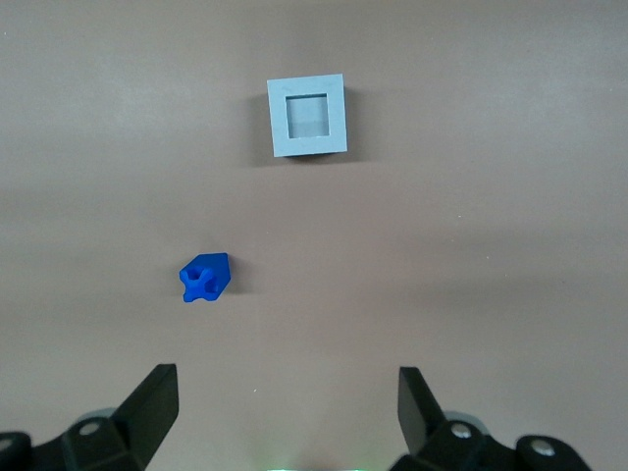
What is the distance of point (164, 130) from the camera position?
0.53 meters

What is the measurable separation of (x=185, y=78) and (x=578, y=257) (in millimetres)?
636

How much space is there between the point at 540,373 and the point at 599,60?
1.573 feet

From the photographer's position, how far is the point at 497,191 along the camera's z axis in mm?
553

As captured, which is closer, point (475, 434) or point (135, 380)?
point (475, 434)

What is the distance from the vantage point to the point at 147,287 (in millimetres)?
585

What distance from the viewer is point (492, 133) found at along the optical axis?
535mm

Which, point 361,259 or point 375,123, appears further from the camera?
point 361,259

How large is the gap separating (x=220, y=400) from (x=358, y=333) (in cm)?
25.9

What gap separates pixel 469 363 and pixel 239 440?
0.41m

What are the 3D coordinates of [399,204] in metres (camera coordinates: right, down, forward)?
(0.120, -0.046, 0.557)

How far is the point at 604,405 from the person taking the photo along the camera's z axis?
630 millimetres

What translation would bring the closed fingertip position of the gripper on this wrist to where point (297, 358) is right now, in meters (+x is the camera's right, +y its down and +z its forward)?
(-0.024, 0.145, 0.456)

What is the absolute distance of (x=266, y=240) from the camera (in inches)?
22.41

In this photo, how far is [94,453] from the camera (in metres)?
0.09

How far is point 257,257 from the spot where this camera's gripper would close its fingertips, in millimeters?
428

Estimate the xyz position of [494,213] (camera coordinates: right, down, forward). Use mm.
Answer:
(261, -34, 560)

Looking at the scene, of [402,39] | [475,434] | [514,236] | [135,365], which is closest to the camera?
[475,434]

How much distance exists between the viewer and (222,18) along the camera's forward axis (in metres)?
0.50

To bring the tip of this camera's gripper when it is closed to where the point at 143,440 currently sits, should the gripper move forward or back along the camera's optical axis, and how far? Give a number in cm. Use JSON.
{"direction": "back", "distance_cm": 4.1}

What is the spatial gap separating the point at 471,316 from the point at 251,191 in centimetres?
39.2

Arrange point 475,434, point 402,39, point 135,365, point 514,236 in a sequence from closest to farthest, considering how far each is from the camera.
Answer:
1. point 475,434
2. point 402,39
3. point 514,236
4. point 135,365

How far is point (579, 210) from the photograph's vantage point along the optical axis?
1.833 ft

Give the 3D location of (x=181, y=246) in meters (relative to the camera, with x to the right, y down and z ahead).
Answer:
(-0.208, 0.016, 0.571)

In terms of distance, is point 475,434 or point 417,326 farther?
point 417,326

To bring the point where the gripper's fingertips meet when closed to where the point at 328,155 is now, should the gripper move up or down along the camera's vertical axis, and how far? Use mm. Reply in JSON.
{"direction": "up", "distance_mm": 169}

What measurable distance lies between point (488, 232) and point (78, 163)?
611mm
